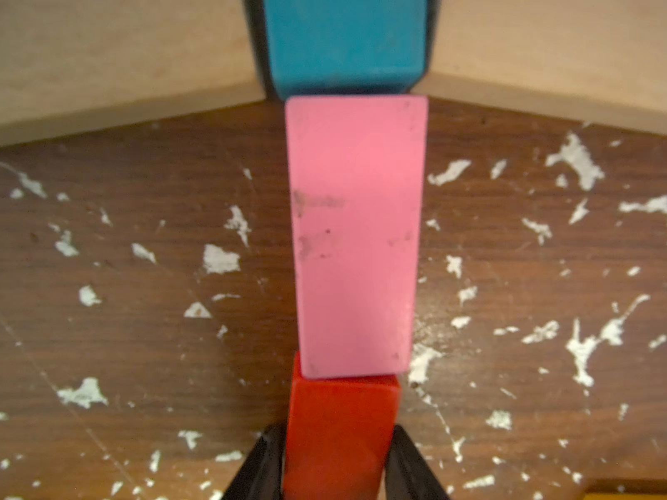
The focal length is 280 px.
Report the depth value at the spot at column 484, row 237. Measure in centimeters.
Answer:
8.1
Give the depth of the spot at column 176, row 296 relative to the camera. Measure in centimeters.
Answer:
7.8
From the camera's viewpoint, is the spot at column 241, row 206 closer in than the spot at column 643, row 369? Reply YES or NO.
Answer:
YES
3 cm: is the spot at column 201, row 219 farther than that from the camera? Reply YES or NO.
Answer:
YES
